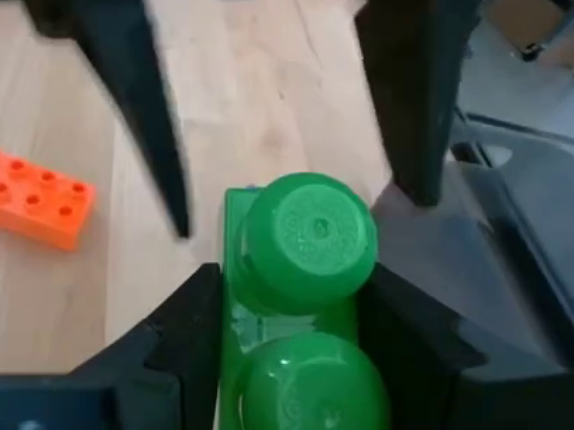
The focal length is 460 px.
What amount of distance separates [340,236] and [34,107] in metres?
0.253

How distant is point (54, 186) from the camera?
21.6cm

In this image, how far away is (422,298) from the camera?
0.287ft

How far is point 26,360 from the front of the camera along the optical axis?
18.6 cm

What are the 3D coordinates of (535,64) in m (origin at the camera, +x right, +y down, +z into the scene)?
(1.655, -1.017, 3.237)

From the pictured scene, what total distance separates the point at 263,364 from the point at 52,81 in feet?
0.913

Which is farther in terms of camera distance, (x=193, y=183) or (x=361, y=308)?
(x=193, y=183)

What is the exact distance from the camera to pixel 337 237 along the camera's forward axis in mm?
86

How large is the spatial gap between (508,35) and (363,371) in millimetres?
3742

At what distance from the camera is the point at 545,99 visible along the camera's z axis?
2.929 metres

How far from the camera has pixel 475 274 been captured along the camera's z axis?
234 mm

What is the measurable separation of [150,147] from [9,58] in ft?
0.816

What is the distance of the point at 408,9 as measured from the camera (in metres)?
0.130

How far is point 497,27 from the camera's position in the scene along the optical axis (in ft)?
10.997

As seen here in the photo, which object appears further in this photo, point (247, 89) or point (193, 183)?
point (247, 89)

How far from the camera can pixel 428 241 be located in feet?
0.880

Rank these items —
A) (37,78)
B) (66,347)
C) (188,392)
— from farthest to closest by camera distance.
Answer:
1. (37,78)
2. (66,347)
3. (188,392)

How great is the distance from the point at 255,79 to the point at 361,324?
31.7 centimetres

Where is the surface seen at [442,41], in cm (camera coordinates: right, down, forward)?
(4.0, -4.5, 12.3)

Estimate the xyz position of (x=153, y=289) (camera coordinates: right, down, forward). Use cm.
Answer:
(-6.9, 3.8, 23.1)

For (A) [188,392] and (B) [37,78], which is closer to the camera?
(A) [188,392]

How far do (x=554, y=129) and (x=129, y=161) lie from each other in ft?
9.706

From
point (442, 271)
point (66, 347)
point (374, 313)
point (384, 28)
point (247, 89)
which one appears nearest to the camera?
point (374, 313)
